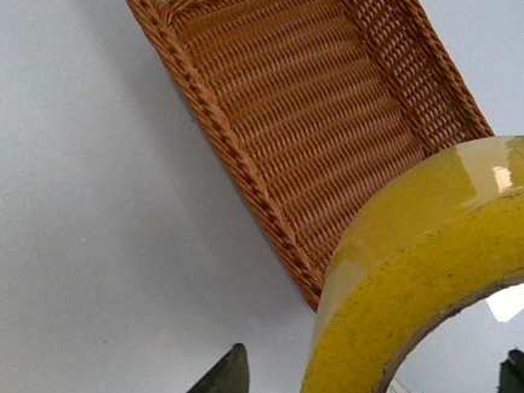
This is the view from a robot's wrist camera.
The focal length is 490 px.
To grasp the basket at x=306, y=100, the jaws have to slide left.
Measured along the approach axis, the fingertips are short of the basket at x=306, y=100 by 0.390 m.
